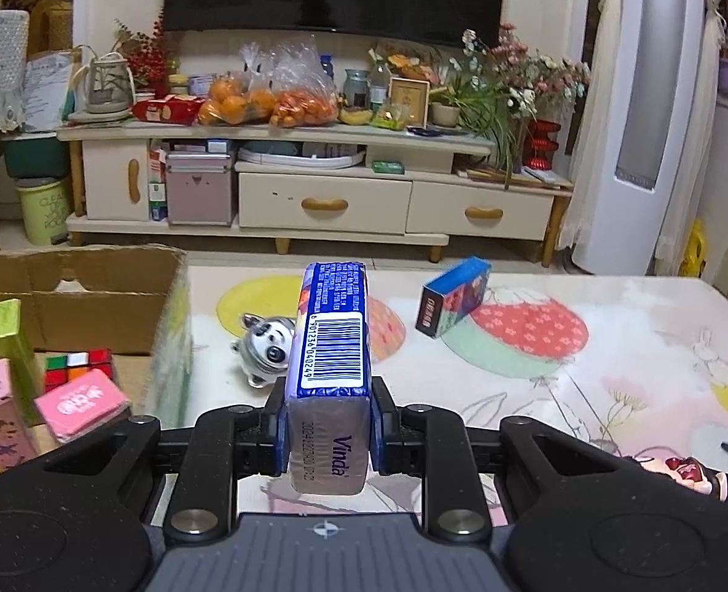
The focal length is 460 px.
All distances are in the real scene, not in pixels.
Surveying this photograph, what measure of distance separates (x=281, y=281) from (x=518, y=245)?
1474 millimetres

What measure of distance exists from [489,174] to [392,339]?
123.5cm

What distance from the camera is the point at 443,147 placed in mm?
1444

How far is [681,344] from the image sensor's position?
50.0cm

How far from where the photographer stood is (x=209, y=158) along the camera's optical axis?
1292mm

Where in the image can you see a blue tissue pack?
(334,343)

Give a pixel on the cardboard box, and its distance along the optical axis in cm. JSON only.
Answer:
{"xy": [77, 271], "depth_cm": 33.1}

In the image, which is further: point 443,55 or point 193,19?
point 443,55

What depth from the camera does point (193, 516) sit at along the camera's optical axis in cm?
6.1

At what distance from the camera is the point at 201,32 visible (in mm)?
1361

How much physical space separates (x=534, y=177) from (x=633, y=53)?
2.074ft

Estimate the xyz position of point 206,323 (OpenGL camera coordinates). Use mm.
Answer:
(-155, -28, -437)

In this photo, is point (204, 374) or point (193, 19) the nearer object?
point (204, 374)

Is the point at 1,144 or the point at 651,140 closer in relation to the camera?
the point at 1,144

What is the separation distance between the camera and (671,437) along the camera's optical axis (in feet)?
1.165

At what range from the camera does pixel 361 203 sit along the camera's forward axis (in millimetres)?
1475

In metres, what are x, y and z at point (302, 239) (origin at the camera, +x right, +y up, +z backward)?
(-0.216, 0.199, -1.603)

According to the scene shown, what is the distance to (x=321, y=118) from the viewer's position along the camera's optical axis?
4.434 feet

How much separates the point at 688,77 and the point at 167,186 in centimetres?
189.6
